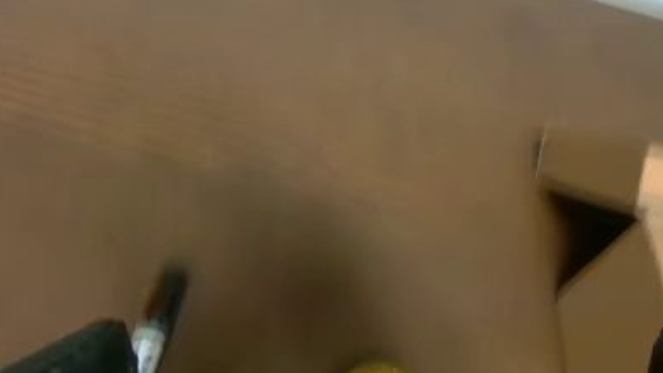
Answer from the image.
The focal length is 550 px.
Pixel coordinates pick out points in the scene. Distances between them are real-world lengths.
A straight line from pixel (216, 58) to pixel (568, 221) would be 11 in long.
distance from pixel (272, 282) to pixel (546, 144) is roughly 9 in
Seen from the camera, pixel (216, 58) lies at a depth of 16 in.
